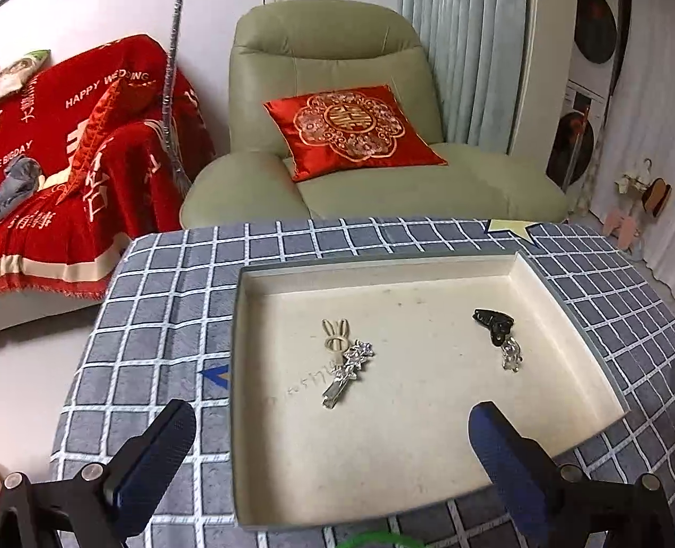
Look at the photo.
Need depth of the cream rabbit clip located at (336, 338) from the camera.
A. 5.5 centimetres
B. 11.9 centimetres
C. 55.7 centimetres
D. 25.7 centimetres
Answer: D.
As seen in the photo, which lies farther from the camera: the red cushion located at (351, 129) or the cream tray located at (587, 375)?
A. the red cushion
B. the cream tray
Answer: A.
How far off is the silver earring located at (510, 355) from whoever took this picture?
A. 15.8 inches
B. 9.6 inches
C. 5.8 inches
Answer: B.
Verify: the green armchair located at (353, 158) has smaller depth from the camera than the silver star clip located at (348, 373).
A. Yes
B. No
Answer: B.
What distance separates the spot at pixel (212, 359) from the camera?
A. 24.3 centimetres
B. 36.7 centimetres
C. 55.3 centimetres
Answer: A.
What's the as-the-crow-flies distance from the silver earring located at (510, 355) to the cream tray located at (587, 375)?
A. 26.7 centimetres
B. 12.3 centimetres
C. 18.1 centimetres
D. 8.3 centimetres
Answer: D.
